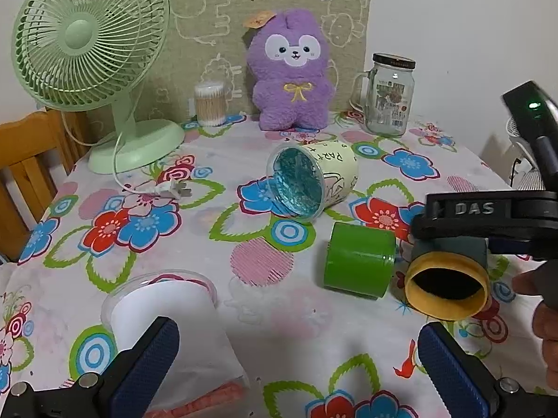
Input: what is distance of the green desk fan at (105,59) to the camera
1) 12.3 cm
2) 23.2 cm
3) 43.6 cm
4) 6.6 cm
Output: 2)
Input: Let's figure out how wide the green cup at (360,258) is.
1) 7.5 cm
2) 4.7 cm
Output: 2)
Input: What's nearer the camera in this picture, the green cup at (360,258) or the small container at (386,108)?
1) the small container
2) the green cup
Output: 2)
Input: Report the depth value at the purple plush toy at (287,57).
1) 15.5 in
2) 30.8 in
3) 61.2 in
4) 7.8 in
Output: 1)
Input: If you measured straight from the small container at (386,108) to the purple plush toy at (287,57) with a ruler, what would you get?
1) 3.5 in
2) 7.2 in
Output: 2)
